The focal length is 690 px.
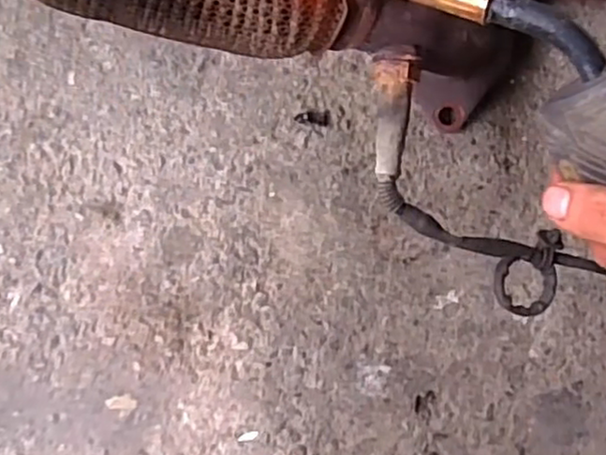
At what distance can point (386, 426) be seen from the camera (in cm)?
46.6

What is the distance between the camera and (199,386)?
18.37 inches

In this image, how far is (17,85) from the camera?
0.45m

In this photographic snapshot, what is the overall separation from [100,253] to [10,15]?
0.15 meters

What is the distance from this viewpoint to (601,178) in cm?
27.6

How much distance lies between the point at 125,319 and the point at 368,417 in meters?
0.16

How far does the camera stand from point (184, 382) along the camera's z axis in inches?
18.37

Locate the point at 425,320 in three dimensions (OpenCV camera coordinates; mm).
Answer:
(83, 59, 459)

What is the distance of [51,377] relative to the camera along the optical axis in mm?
467

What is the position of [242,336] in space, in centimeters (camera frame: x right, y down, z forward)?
(-3.4, 6.5, 46.2)

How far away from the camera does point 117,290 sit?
46.2cm

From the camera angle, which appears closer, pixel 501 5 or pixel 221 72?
pixel 501 5

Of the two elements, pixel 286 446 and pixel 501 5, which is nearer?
pixel 501 5

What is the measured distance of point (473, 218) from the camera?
1.474 feet

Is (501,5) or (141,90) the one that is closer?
(501,5)

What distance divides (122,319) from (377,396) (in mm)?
166

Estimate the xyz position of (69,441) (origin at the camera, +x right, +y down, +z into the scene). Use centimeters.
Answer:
(-13.3, 12.3, 47.2)

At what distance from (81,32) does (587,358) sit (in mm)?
390

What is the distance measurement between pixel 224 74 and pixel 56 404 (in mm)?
222

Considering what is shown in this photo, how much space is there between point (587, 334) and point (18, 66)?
1.322 ft

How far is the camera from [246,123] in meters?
0.45
